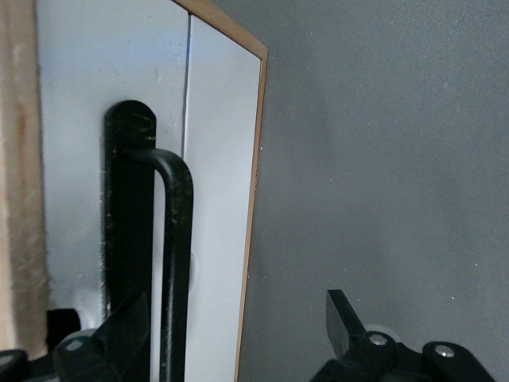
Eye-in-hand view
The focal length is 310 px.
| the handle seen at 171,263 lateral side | left |
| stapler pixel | Stapler not visible |
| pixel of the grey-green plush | Not visible |
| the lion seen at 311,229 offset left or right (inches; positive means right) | Not visible |
